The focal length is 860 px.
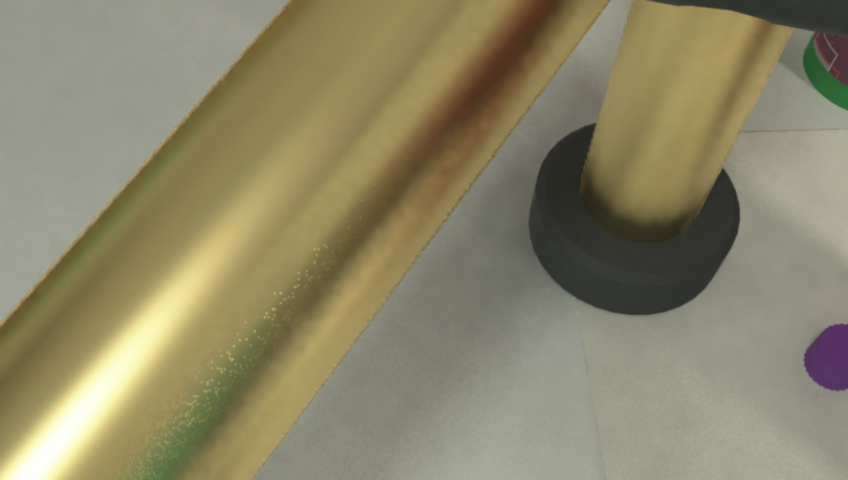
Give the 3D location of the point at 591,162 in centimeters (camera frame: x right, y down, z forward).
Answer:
(7.2, -3.3, 37.3)

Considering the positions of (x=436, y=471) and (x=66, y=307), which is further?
(x=436, y=471)

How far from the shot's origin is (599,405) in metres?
0.379

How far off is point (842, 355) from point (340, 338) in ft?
0.954

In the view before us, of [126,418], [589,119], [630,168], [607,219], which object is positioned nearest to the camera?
[126,418]

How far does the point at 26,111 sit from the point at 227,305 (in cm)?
37.5

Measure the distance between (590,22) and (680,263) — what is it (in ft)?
0.683

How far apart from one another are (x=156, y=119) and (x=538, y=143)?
0.204 m

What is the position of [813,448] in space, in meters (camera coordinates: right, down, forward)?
(0.167, 0.089, 0.370)

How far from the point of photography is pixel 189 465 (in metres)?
0.143

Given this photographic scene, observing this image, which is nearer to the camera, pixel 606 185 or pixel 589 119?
pixel 606 185

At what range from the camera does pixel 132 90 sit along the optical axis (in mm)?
473

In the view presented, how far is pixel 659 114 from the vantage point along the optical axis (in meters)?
0.316

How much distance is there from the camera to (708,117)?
0.311 metres

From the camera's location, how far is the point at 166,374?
0.141 m

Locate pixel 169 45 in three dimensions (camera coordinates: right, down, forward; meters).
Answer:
(-0.145, -0.111, 0.492)

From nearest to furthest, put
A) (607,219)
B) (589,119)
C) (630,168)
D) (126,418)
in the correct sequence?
(126,418) < (630,168) < (607,219) < (589,119)

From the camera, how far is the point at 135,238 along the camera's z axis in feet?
0.483

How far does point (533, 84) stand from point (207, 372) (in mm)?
89

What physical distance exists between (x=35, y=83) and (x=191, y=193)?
0.376 meters

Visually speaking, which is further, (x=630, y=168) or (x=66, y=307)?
(x=630, y=168)

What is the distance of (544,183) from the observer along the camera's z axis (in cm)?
40.0

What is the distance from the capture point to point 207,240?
0.479ft
